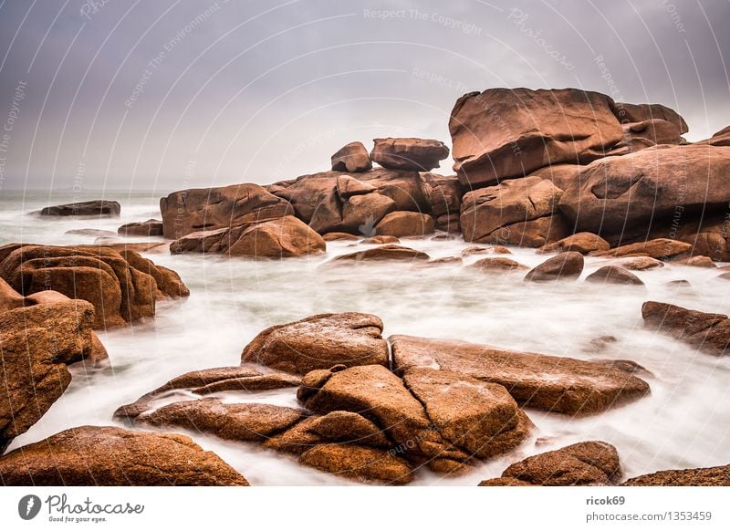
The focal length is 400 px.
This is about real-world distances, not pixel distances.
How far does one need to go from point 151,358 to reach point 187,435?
6.93 feet

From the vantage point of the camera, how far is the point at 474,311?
640 cm

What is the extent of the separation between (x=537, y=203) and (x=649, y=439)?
10.4 meters

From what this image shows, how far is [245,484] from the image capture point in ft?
8.08

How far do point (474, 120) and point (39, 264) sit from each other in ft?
47.9

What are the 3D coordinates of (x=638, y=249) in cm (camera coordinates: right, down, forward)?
(652, -38, 954)

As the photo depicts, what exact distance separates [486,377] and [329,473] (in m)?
1.63

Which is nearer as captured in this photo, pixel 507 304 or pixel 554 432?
pixel 554 432

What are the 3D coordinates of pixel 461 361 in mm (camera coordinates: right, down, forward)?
(919, 919, 3816)

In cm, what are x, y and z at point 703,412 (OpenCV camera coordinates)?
(289, 126, 342)

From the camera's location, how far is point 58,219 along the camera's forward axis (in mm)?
16031

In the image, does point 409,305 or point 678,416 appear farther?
point 409,305

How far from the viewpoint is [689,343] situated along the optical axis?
452 cm

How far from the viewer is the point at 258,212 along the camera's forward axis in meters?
16.1

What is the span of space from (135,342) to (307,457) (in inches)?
131

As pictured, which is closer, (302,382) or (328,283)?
(302,382)

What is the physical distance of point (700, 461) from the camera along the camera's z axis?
113 inches

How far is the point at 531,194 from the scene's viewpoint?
1259 cm

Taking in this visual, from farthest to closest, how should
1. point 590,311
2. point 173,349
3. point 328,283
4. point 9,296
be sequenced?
point 328,283
point 590,311
point 173,349
point 9,296

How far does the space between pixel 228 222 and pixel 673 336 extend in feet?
47.6

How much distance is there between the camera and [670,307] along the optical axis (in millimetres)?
5086

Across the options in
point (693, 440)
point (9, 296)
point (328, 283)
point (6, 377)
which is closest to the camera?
point (6, 377)

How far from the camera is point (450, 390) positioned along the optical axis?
3076mm
